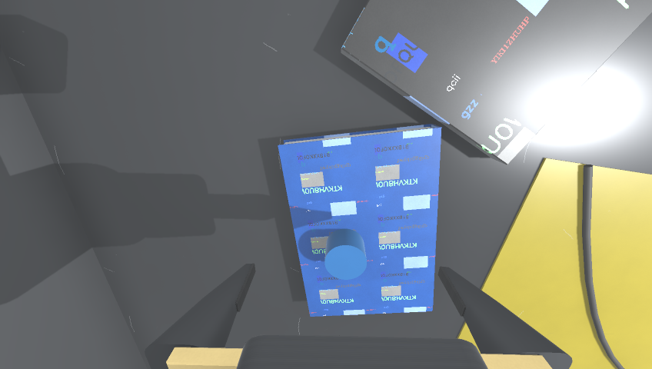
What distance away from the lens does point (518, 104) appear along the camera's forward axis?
0.553 ft

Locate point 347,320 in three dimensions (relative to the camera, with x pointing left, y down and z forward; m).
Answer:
(-0.024, 0.155, 0.278)

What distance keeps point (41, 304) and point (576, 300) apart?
504mm

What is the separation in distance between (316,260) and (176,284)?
16.8cm

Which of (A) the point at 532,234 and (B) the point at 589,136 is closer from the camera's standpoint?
(B) the point at 589,136

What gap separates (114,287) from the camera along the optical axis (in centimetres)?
27.8

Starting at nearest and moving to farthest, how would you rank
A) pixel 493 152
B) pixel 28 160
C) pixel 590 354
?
pixel 493 152
pixel 28 160
pixel 590 354

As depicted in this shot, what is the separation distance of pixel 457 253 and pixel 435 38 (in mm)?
189

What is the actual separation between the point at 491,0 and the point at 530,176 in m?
0.141

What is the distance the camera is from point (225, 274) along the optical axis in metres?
0.262

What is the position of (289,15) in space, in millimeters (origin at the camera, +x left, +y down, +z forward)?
(26, -120, 175)

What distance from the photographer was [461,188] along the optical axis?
8.46 inches

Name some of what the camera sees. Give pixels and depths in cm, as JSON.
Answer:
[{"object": "cylinder", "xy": [345, 254], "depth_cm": 19.2}, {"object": "book", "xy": [371, 205], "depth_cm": 20.2}]

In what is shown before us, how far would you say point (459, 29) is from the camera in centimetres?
15.5

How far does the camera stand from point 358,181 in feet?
0.640

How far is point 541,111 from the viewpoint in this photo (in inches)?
6.68

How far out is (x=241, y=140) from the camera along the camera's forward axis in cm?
20.9

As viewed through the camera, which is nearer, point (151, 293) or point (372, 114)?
point (372, 114)
